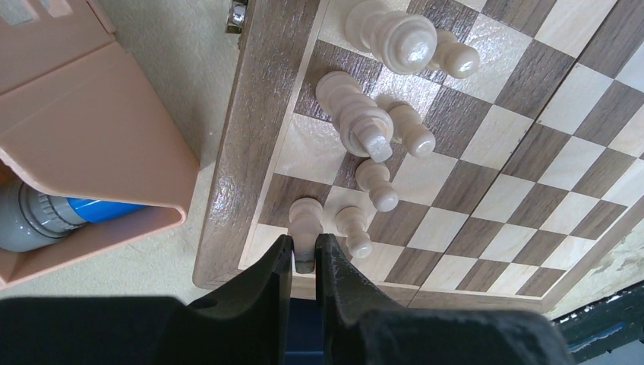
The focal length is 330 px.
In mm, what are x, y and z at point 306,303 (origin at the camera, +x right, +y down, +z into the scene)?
(-14, 78, 218)

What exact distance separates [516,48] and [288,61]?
99 millimetres

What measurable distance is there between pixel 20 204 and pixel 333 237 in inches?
5.08

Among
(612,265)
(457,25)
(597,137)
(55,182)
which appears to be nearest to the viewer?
(55,182)

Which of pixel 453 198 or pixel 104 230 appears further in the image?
pixel 453 198

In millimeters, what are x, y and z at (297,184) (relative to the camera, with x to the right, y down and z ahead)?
(-14, -1, 158)

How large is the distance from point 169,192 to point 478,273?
7.90 inches

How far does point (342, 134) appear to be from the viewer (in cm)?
9.9

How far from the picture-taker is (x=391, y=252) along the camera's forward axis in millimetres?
196

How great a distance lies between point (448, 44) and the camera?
119 millimetres

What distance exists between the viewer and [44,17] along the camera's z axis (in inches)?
3.70

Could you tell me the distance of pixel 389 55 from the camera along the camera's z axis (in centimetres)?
8.9

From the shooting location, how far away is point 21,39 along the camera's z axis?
82 millimetres

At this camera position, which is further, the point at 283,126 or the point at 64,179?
the point at 283,126

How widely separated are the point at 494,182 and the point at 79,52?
0.19 metres

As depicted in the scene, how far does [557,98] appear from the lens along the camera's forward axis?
158 millimetres

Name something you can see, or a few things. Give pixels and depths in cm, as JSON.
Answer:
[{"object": "pale pawn", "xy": [305, 217], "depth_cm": 15.3}]

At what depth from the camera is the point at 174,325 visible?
37mm
